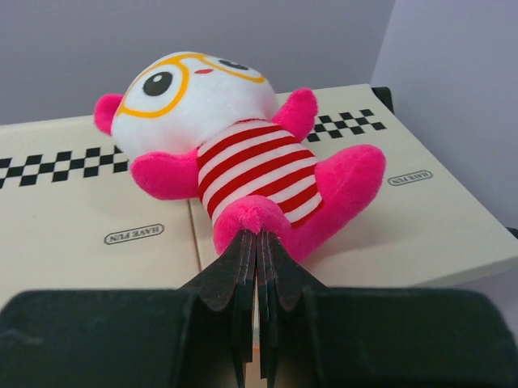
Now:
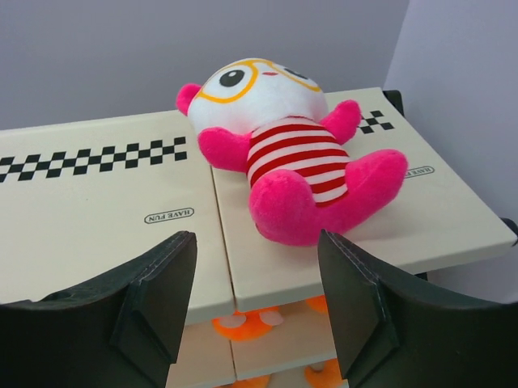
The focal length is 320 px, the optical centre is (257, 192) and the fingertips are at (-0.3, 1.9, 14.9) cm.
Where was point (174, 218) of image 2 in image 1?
[140, 237]
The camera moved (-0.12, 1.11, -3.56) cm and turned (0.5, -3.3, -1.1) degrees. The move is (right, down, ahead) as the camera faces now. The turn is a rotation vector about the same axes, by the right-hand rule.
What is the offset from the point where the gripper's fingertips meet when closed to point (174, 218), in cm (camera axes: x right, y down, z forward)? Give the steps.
Same point in image 1: (140, 237)
Lens distortion: small
Without the rotation = (140, 237) rotated by (-0.5, 3.3, 1.1) degrees = (160, 237)
Parallax in y = 237 - 218 = 19 px
Pixels from centre = 237 - 192 = 45 px
Depth = (focal length × move down - pixels from centre × move ahead) / parallax = (320 × 1.11 - 45 × (-3.56)) / 19 = (355.2 - (-160.2)) / 19 = 515.4 / 19 = 27.1 cm
Right of the camera = (x - centre x) × depth / focal length = (174 - 257) × 27.1 / 320 = -7.0 cm
Down from the camera = (y - centre y) × depth / focal length = (218 - 192) × 27.1 / 320 = 2.2 cm
From the fingertips = (right, down, depth) - fingertips = (-7.0, 2.2, 27.1) - (-0.3, 1.9, 14.9) = (-6.7, 0.3, 12.2) cm
Is that point where the fingertips would close? no
